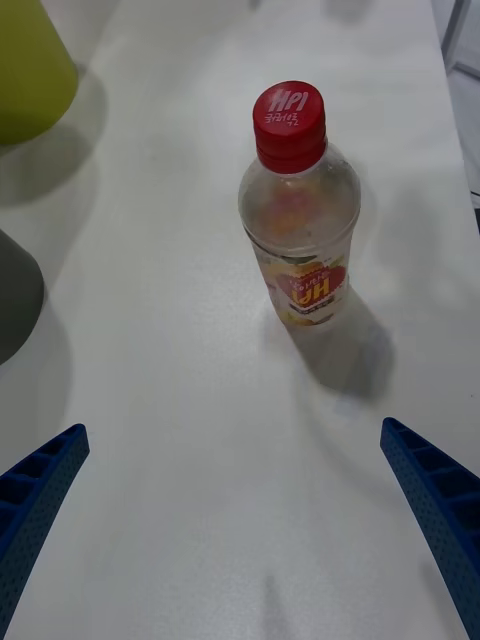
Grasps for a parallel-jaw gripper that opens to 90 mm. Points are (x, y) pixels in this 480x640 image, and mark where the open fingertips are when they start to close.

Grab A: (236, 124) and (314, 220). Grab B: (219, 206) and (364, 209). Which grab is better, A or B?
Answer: A

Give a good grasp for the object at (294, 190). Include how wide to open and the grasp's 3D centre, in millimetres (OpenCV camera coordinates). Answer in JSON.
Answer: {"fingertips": [[231, 165], [362, 150]], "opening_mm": 63, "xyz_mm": [27, -79, 189]}

